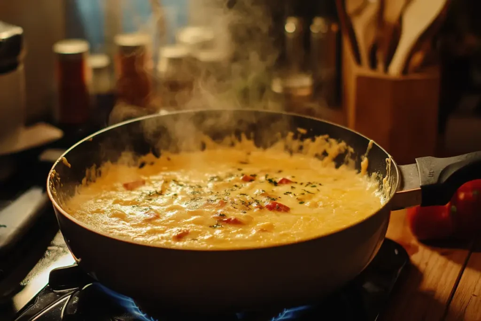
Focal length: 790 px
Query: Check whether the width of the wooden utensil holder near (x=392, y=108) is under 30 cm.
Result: Yep.
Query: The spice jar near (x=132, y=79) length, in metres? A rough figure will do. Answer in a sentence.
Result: From one end to the other, the spice jar near (x=132, y=79) is roughly 0.11 m.
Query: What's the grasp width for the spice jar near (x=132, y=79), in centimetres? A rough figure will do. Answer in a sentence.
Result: The breadth of the spice jar near (x=132, y=79) is about 4 cm.
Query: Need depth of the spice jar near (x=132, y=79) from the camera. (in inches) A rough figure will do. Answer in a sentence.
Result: The camera is separated from the spice jar near (x=132, y=79) by 41 in.
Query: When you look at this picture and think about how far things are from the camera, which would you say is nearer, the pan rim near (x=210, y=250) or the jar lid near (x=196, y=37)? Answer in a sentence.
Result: Depth-wise, of the pan rim near (x=210, y=250) and the jar lid near (x=196, y=37), the nearer is the pan rim.
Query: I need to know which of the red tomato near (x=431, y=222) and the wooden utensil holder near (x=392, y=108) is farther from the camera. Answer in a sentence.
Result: Given the red tomato near (x=431, y=222) and the wooden utensil holder near (x=392, y=108), the farther one from the lens is the wooden utensil holder.
